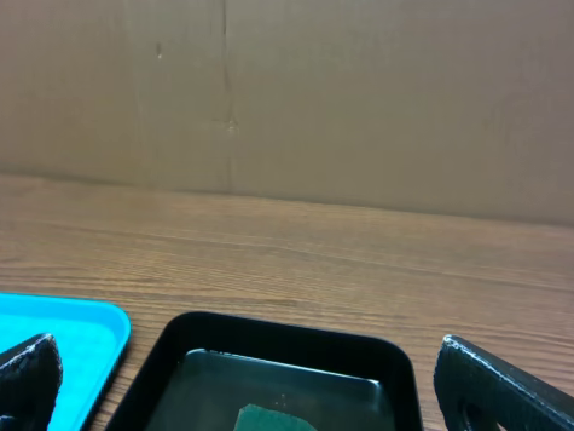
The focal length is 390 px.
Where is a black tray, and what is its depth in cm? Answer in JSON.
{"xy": [228, 362], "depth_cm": 33.1}
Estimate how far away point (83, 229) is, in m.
0.561
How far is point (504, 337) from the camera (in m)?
0.361
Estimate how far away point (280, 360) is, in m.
0.328
